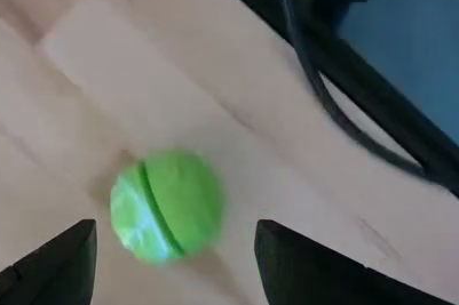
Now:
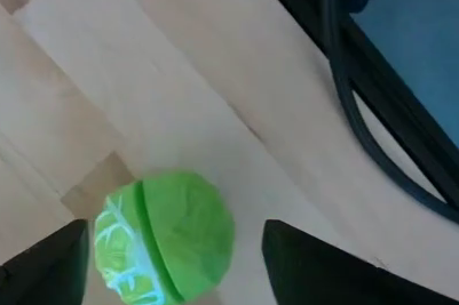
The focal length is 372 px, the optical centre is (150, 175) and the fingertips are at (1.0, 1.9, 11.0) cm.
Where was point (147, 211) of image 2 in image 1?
[148, 181]
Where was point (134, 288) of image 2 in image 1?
[143, 244]
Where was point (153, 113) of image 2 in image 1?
[151, 110]
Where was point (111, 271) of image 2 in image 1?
[124, 230]
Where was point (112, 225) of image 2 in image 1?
[122, 194]
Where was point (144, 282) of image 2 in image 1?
[151, 239]
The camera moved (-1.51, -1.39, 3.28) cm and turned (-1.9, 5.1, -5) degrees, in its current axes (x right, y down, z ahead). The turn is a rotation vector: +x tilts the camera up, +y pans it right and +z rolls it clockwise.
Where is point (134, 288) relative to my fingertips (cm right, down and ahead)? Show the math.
Match in image 1: (143, 244)
Lens distortion: small
Corrected for the turn = (143, 244) rotated by (1.9, -5.1, 5) degrees = (104, 229)
Disparity in y = 229 - 288 = -59 px
Pixels from centre = 229 - 175 = 54 px
Depth = (focal length * move down - pixels from centre * move ahead) / disparity = (372 * (-1.39) - 54 * 3.28) / (-59) = (-517.08 - 177.12) / (-59) = -694.2 / (-59) = 11.8 cm
Right of the camera = (x - centre x) * depth / focal length = (134 - 150) * 11.8 / 372 = -0.5 cm
Down from the camera = (y - centre y) * depth / focal length = (288 - 175) * 11.8 / 372 = 3.6 cm
Offset = (right, down, depth) - fingertips = (-0.5, 3.6, 11.8) - (1.0, 1.9, 11.0) = (-1.5, 1.7, 0.8) cm
Is that point where the fingertips would close? no
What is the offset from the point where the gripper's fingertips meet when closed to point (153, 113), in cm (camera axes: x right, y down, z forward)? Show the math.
Match in image 1: (151, 110)
Lens distortion: small
Corrected for the turn = (151, 110) rotated by (1.9, -5.1, 5) degrees = (124, 96)
Disparity in x = 124 - 153 = -29 px
Pixels from centre = 124 - 150 = -26 px
Depth = (focal length * move right - pixels from centre * move ahead) / disparity = (372 * (-1.51) - (-26) * 3.28) / (-29) = (-561.72 - (-85.28)) / (-29) = -476.44 / (-29) = 16.4 cm
Right of the camera = (x - centre x) * depth / focal length = (153 - 150) * 16.4 / 372 = 0.1 cm
Down from the camera = (y - centre y) * depth / focal length = (113 - 175) * 16.4 / 372 = -2.7 cm
Offset = (right, down, depth) - fingertips = (0.1, -2.7, 16.4) - (1.0, 1.9, 11.0) = (-0.9, -4.6, 5.4) cm
Is that point where the fingertips would close? no
